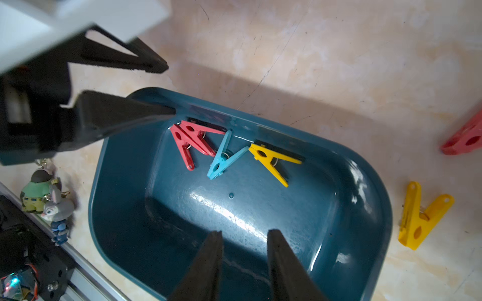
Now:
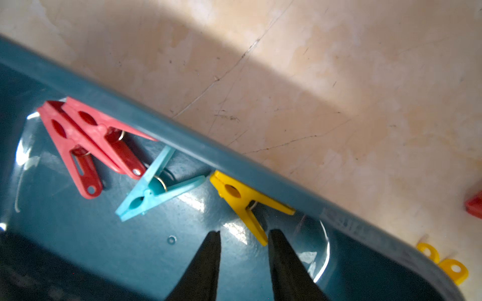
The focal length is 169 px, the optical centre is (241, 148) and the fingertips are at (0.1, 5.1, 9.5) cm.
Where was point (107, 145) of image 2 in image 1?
[198, 140]
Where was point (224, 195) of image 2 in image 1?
[258, 157]
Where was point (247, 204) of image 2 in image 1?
[271, 160]
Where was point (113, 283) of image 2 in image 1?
[201, 226]
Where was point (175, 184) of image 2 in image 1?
[233, 155]
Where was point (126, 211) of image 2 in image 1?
[212, 173]
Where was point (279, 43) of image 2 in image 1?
[280, 70]
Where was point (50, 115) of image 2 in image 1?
[175, 130]
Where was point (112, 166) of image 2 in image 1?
[201, 151]
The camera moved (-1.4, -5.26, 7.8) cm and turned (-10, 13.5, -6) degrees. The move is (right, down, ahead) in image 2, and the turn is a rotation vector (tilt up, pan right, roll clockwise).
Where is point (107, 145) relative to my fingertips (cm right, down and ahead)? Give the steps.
Same point in image 1: (198, 140)
Lens distortion: small
With the camera's turn undone = (198, 140) rotated by (10, -13.5, 6) degrees = (153, 100)
Shift in x = 153 - 107 = 46 px
Pixels from centre = 153 - 241 = -88 px
Depth = (focal length * move right - pixels from centre * move ahead) / shift = (169 * (-1.4) - (-88) * 7.8) / 46 = (-236.6 - (-686.4)) / 46 = 449.8 / 46 = 9.8 cm
Right of the camera = (x - centre x) * depth / focal length = (107 - 241) * 9.8 / 169 = -7.8 cm
Down from the camera = (y - centre y) * depth / focal length = (145 - 148) * 9.8 / 169 = -0.2 cm
Offset = (right, down, depth) - fingertips = (-7.8, -0.2, 9.8) - (0.1, 5.1, 9.5) = (-7.9, -5.3, 0.3) cm
Would the fingertips close on that exact spot? no
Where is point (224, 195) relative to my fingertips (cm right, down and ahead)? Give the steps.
Same point in image 1: (258, 157)
Lens distortion: small
With the camera's turn undone = (258, 157) rotated by (10, -13.5, 6) degrees = (218, 127)
Shift in y = 127 - 195 = -68 px
Pixels from centre = 127 - 148 = -21 px
Depth = (focal length * move down - pixels from centre * move ahead) / shift = (169 * (-5.26) - (-21) * 7.8) / (-68) = (-888.94 - (-163.8)) / (-68) = -725.14 / (-68) = 10.7 cm
Right of the camera ~ -1.1 cm
Down from the camera ~ 2.8 cm
Offset = (right, down, depth) - fingertips = (-1.1, 2.8, 10.7) - (0.1, 5.1, 9.5) = (-1.2, -2.3, 1.2) cm
Would the fingertips close on that exact spot? no
